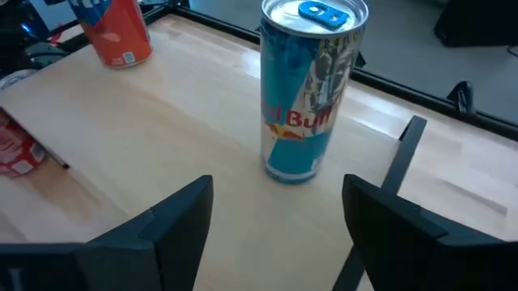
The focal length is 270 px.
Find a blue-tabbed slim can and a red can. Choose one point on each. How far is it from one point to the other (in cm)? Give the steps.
Blue-tabbed slim can: pixel (312, 29), depth: about 11.9 cm
Red can: pixel (110, 18), depth: about 27.2 cm
Gap in the image plane: about 19.4 cm
Depth gap = 27.2 - 11.9 = 15.3 cm
Straight-line distance = sqrt(gap in the image plane^2 + depth gap^2) = sqrt(19.4^2 + 15.3^2) = 24.7 cm
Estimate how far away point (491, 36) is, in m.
2.061
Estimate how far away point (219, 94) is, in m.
0.296
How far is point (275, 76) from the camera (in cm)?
14.4
